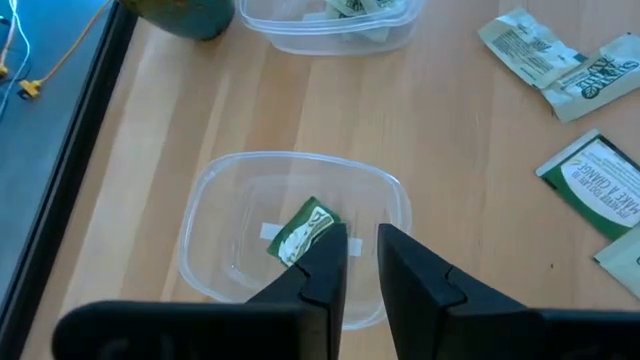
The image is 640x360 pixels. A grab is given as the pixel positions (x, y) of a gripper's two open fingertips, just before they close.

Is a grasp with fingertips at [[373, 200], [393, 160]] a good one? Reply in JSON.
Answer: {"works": true}

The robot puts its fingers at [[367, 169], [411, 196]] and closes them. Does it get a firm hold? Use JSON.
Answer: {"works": false, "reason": "finger_hits_object"}

